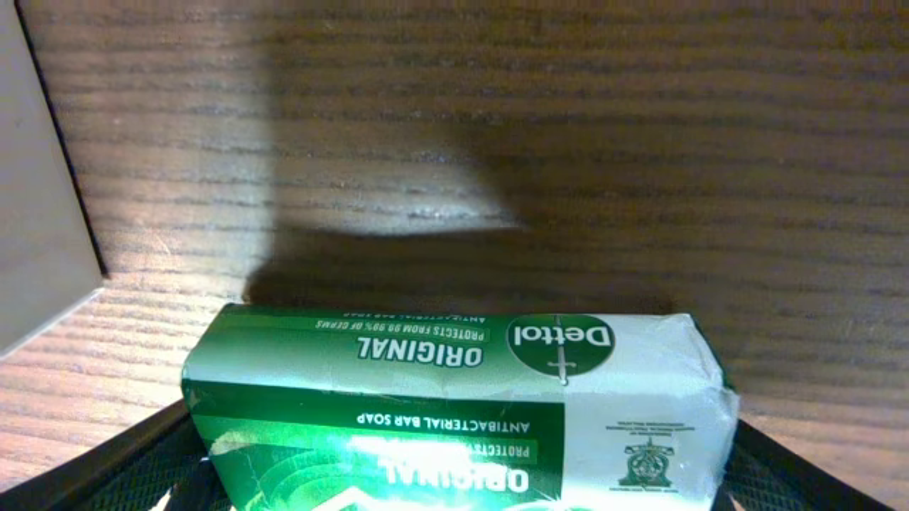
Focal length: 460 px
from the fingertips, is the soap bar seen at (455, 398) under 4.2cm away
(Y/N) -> Y
